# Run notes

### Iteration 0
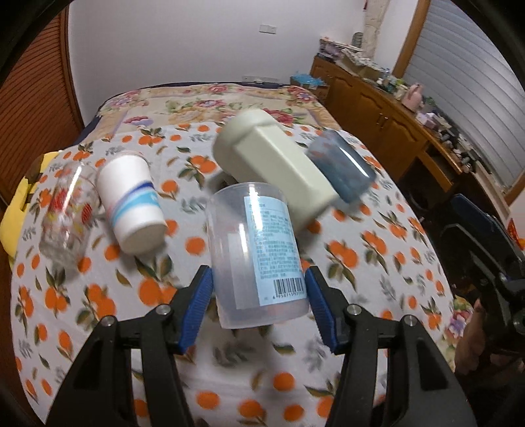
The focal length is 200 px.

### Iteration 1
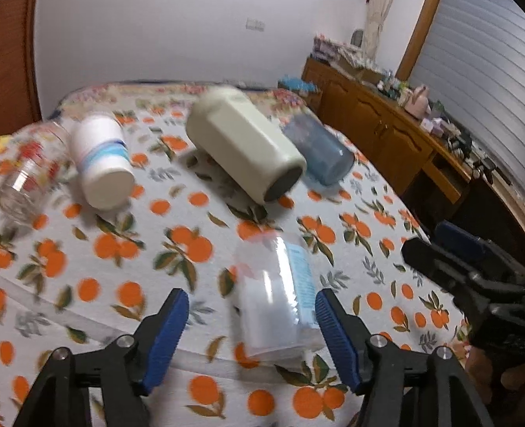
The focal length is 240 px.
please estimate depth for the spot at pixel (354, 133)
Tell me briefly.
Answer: 163.7 centimeters, roughly.
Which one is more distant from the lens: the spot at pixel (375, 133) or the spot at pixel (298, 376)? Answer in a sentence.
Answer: The spot at pixel (375, 133) is the more distant one.
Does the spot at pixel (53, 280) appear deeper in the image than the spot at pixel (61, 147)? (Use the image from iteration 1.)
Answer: Nope
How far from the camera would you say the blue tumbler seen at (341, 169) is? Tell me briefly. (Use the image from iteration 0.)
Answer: 25.3 centimeters from the camera.
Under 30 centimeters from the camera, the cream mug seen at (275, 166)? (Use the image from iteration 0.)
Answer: Yep
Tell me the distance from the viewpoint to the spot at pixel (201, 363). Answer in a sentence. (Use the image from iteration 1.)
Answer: I'd estimate 14.0 centimeters.
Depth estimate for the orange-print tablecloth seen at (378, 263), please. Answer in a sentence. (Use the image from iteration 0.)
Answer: It's about 23.2 centimeters away.
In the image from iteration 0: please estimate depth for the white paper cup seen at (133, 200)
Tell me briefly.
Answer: Approximately 15.1 centimeters.
